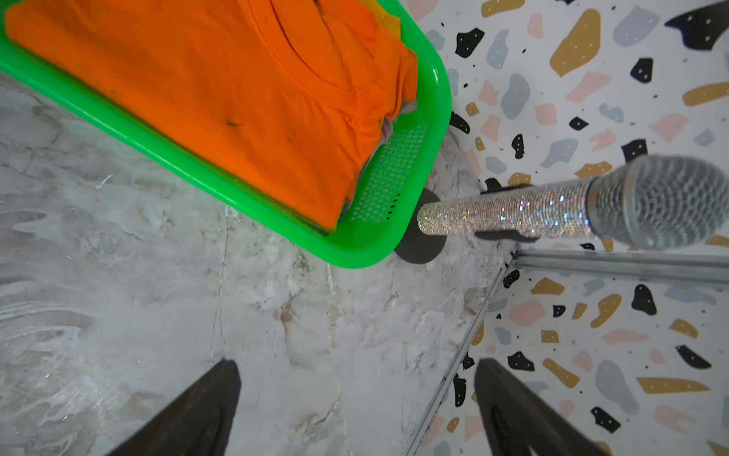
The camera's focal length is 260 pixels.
In camera coordinates, the surface at (x=608, y=425) has a depth of 33.0 centimeters.
Along the camera's viewing axis, the surface at (x=439, y=41) is 38.4 centimeters out.
The distance from the camera to the glittery microphone @ (x=552, y=213) comes out to 18.2 centimeters.
The Euclidean distance from the surface at (x=466, y=241) to the glittery microphone @ (x=552, y=213) measures 28.7 centimeters.
Comparing the surface at (x=466, y=241) and the surface at (x=314, y=31), the more distant object is the surface at (x=466, y=241).
Looking at the surface at (x=468, y=298) and the surface at (x=281, y=49), the camera sits closer to the surface at (x=281, y=49).
The distance from the camera to the surface at (x=411, y=117) is 34.1 centimeters.
